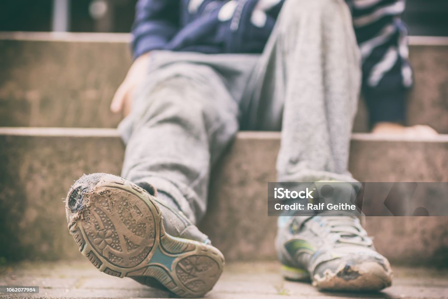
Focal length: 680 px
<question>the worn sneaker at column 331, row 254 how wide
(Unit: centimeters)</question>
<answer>8.2 centimeters</answer>
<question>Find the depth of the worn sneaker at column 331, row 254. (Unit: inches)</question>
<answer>28.3 inches</answer>
